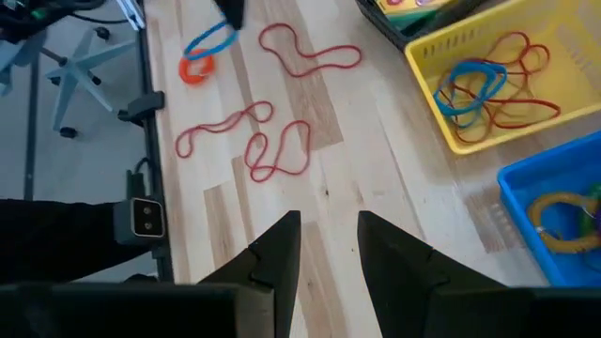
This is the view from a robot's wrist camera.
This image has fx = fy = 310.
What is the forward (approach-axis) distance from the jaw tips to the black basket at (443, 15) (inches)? about 8.7 in
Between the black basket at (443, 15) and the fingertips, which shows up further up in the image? the black basket at (443, 15)
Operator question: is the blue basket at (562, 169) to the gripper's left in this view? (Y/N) N
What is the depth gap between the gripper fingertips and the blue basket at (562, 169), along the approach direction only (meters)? about 0.145 m
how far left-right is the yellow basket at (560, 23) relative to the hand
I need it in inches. 8.9 in to the right
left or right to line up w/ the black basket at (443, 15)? right
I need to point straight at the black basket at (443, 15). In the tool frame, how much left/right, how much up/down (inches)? 4.8 in to the right, then 3.6 in up
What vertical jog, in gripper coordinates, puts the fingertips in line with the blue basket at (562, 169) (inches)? 1.3 in down
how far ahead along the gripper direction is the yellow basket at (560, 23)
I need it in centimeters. about 21.2 cm
